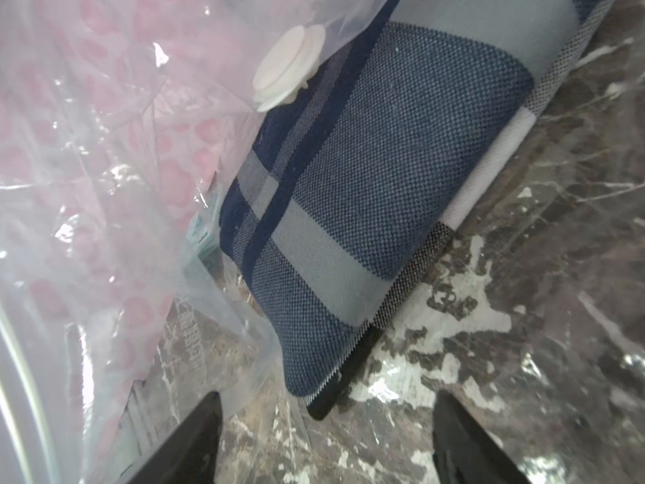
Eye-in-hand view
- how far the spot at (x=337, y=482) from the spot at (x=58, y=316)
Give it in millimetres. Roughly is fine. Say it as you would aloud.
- five hundred forty-three millimetres
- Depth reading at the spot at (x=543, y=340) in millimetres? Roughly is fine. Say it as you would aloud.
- one hundred fifty-four millimetres
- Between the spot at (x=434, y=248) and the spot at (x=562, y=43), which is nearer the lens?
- the spot at (x=562, y=43)
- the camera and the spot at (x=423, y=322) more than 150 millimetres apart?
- yes
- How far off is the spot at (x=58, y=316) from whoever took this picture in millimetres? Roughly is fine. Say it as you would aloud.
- five hundred eighteen millimetres
